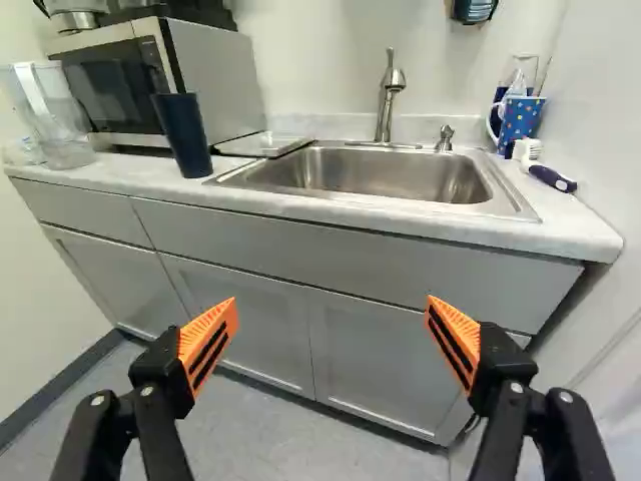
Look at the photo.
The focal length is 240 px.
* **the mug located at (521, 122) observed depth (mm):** 607
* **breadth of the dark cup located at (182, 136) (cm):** 7.9
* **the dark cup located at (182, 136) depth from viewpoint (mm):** 502
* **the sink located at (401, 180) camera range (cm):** 79.3
